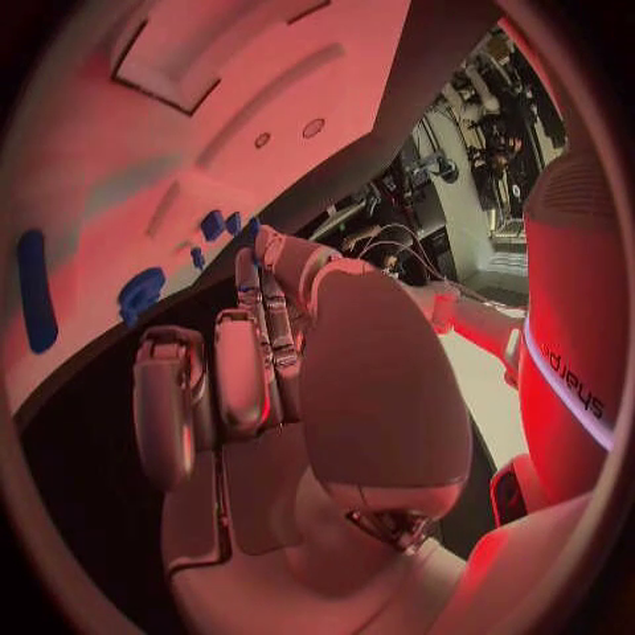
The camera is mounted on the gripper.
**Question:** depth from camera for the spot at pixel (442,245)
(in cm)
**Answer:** Approx. 232 cm

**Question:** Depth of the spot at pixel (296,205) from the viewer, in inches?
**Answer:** Approx. 14 in

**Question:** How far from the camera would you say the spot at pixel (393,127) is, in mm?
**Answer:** Approx. 209 mm

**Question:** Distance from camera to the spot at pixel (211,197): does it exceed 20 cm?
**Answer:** No

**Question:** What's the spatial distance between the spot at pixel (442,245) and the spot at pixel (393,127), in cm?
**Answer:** Approx. 295 cm

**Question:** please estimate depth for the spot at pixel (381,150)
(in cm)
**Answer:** Approx. 29 cm

